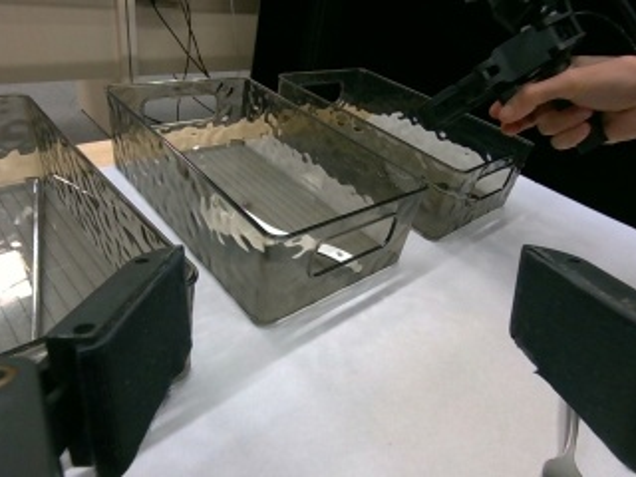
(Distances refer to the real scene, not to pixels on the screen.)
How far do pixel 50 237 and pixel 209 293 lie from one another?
0.13 m

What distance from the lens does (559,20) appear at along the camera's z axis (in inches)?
12.96

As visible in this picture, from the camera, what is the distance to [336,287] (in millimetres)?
325

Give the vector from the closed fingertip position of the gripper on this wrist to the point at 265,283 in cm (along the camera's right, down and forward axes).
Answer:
(-4.2, 2.0, 15.4)

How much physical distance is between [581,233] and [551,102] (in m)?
0.19

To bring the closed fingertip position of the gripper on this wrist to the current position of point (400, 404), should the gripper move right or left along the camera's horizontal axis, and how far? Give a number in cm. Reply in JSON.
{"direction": "right", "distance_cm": 4.0}

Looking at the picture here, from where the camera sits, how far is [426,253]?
39.6 cm

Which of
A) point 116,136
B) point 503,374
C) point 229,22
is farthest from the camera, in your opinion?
point 229,22

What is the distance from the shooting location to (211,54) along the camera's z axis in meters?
1.54

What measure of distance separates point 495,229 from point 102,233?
373 mm

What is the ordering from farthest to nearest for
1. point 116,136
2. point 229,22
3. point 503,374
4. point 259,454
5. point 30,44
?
point 229,22 > point 30,44 > point 116,136 > point 503,374 > point 259,454

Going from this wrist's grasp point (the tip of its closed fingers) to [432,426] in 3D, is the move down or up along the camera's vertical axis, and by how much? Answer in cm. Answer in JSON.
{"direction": "down", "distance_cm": 10.2}

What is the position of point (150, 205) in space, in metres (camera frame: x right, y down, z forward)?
(-0.147, -0.029, 0.377)

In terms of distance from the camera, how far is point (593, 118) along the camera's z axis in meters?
0.35

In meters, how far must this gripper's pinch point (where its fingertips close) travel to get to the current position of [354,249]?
0.26

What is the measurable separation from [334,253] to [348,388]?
0.12 metres

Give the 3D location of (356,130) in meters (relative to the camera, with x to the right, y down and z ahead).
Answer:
(0.039, -0.110, 0.439)

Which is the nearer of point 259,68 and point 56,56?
point 56,56

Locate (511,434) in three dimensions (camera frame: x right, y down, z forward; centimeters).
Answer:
(11.6, 11.7, 25.6)

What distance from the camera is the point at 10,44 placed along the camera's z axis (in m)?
1.24

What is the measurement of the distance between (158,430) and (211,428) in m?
0.03

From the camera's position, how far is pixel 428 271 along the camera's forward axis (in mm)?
374

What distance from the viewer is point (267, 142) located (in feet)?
1.57

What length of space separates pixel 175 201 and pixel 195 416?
0.546 feet

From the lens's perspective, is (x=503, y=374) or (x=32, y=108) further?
(x=32, y=108)

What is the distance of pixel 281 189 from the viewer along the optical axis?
0.44 metres

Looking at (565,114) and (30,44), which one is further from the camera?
(30,44)
